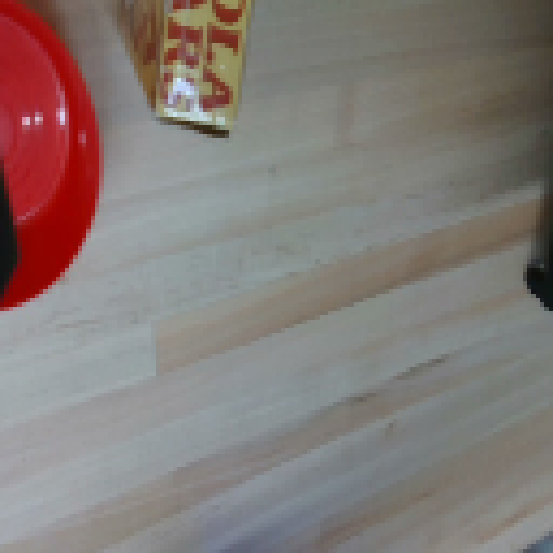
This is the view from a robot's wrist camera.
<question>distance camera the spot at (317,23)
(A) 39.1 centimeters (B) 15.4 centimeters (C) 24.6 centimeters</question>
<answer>A</answer>
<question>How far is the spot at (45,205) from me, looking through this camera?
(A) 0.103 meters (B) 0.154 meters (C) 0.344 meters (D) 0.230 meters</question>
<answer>C</answer>
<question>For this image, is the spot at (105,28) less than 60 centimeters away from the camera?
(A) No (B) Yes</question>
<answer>B</answer>
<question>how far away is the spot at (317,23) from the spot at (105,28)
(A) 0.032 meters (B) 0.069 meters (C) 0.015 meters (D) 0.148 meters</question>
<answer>D</answer>
